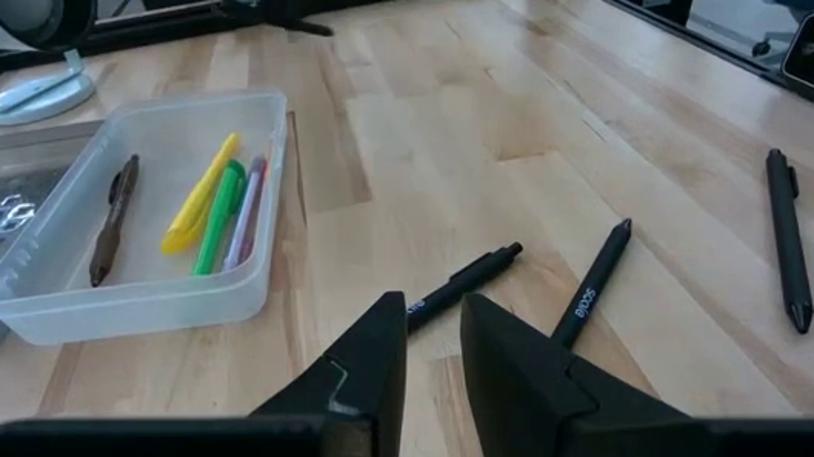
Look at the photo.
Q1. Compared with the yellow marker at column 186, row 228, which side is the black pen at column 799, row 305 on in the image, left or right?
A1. Right

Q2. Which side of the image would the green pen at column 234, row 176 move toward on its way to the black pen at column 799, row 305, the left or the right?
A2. Right

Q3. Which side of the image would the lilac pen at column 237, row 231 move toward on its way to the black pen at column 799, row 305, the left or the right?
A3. Right

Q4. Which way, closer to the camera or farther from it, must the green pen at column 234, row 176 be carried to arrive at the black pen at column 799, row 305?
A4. Closer

